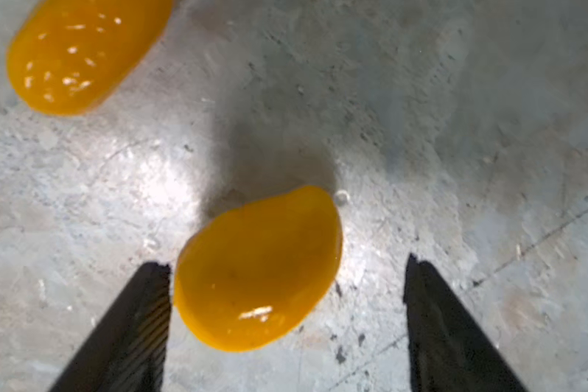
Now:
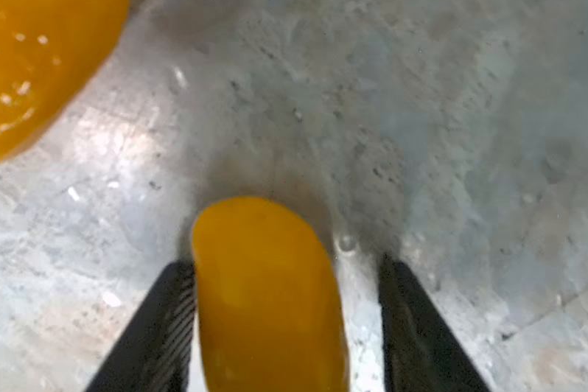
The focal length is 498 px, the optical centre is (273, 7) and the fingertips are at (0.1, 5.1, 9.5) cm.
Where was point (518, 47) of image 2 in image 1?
[470, 34]
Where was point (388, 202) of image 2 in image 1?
[373, 162]
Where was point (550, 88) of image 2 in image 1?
[497, 67]
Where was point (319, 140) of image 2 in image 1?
[317, 110]
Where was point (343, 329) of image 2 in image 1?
[338, 270]
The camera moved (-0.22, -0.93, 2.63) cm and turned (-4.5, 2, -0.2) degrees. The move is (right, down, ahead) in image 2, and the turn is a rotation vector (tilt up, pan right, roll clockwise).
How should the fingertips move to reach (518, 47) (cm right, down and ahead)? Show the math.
Same point in image 1: (470, 34)
Lens distortion: small
Without the rotation = (470, 34) rotated by (4.5, -2, 0.2) degrees = (450, -5)
Shift in x = 450 − 518 = -68 px
Pixels from centre = 450 − 273 = 177 px
Depth = (focal length × move right − pixels from centre × move ahead) ÷ shift = (498 × (-0.22) − 177 × 2.63) ÷ (-68) = (-109.56 − 465.51) ÷ (-68) = -575.07 ÷ (-68) = 8.5 cm
Right of the camera = (x − centre x) × depth ÷ focal length = (518 − 273) × 8.5 ÷ 498 = 4.2 cm
Down from the camera = (y − centre y) × depth ÷ focal length = (47 − 7) × 8.5 ÷ 498 = 0.7 cm
Offset = (right, down, depth) − fingertips = (4.2, 0.7, 8.5) − (0.1, 5.1, 9.5) = (4.1, -4.4, -1.0) cm
Between the fingers? no
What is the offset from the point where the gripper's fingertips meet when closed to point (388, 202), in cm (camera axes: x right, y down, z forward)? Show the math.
Same point in image 1: (373, 162)
Lens distortion: small
Without the rotation = (373, 162) rotated by (4.5, -2, 0.2) degrees = (353, 120)
Shift in y = 120 − 202 = -82 px
Pixels from centre = 120 − 7 = 113 px
Depth = (focal length × move down − pixels from centre × move ahead) ÷ shift = (498 × (-0.93) − 113 × 2.63) ÷ (-82) = (-463.14 − 297.19) ÷ (-82) = -760.33 ÷ (-82) = 9.3 cm
Right of the camera ≈ 2.1 cm
Down from the camera ≈ 3.4 cm
Offset = (right, down, depth) − fingertips = (2.1, 3.4, 9.3) − (0.1, 5.1, 9.5) = (2.0, -1.7, -0.2) cm
Between the fingers? maybe
